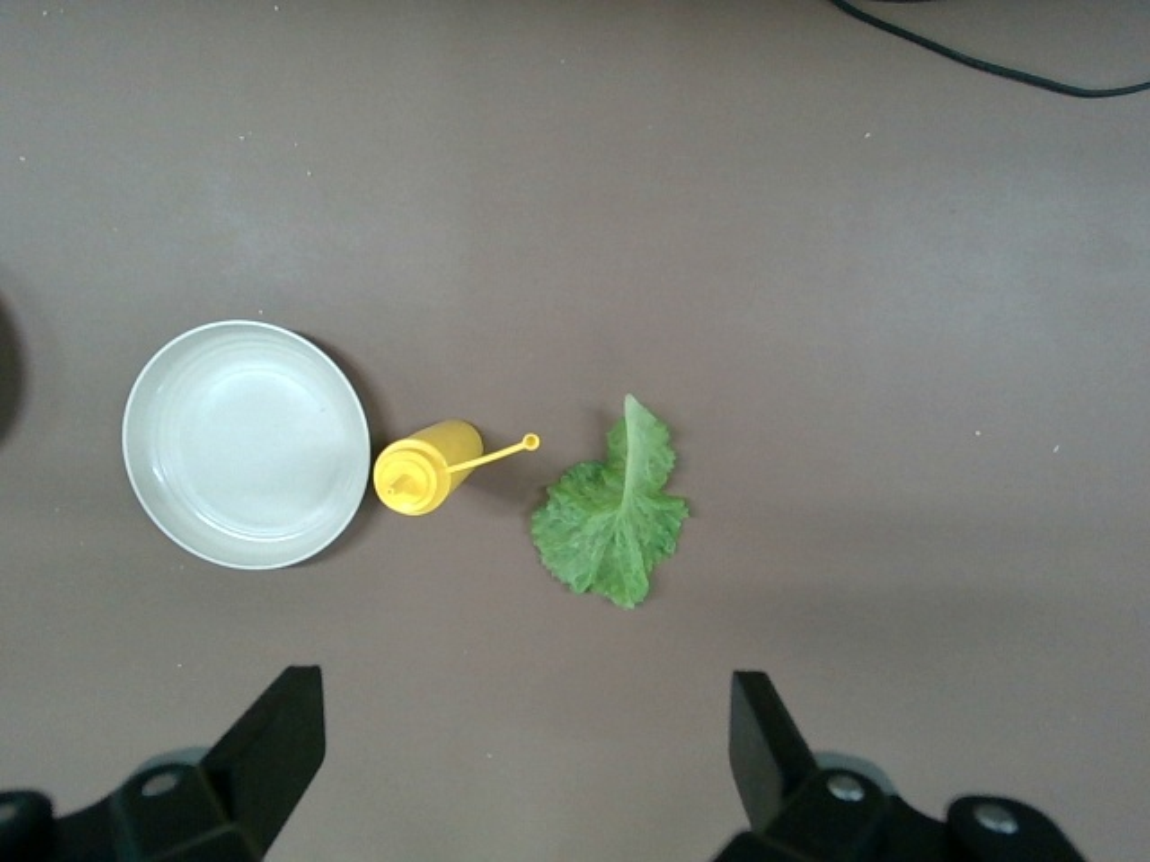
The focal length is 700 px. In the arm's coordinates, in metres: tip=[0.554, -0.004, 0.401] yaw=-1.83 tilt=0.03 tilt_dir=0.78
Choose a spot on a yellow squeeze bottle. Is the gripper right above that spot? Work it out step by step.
Yellow squeeze bottle: at (424, 466)
Going straight down, the gripper lands at: (576, 459)
Offset right in the image: about -0.085 m
Offset up in the image: about 0.018 m
Image right, in the arm's axes = (cos(yaw), sin(yaw)) = (cos(-1.83), sin(-1.83)) = (-0.256, -0.967)
Image up, in the arm's axes = (-sin(yaw), cos(yaw)) = (0.967, -0.256)
Move = offset right * image right + offset up * image up = -0.085 * (-0.256, -0.967) + 0.018 * (0.967, -0.256) = (0.039, 0.078) m
Target = tip + move = (0.554, -0.004) + (0.039, 0.078) = (0.593, 0.074) m
Length of the move = sqrt(0.039^2 + 0.078^2) = 0.087 m
Lined up (within 0.02 m)? 0.087 >= 0.02, so no
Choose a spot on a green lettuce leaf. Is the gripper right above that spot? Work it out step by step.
Green lettuce leaf: at (604, 528)
Going straight down, the gripper lands at: (576, 459)
Offset right in the image: about 0.022 m
Offset up in the image: about -0.052 m
Image right, in the arm's axes = (cos(yaw), sin(yaw)) = (cos(-1.83), sin(-1.83)) = (-0.256, -0.967)
Image up, in the arm's axes = (-sin(yaw), cos(yaw)) = (0.967, -0.256)
Move = offset right * image right + offset up * image up = 0.022 * (-0.256, -0.967) + (-0.052) * (0.967, -0.256) = (-0.056, -0.008) m
Target = tip + move = (0.554, -0.004) + (-0.056, -0.008) = (0.498, -0.012) m
Length of the move = sqrt((-0.056)^2 + (-0.008)^2) = 0.057 m
Lined up (within 0.02 m)? 0.057 >= 0.02, so no
